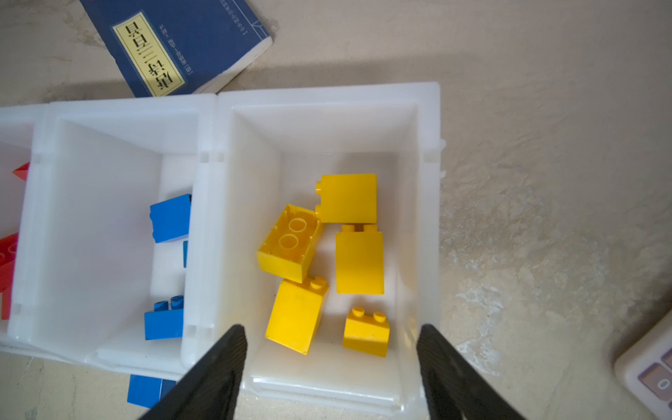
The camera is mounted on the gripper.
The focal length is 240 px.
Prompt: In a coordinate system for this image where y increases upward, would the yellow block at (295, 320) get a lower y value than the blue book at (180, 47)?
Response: yes

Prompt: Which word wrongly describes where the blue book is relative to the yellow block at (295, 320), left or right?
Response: right

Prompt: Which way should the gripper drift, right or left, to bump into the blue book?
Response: left

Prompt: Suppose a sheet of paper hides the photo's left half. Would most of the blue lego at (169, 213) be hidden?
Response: yes

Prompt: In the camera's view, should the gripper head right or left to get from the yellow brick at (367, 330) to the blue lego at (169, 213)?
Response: left

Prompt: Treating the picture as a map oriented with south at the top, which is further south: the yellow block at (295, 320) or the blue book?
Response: the blue book

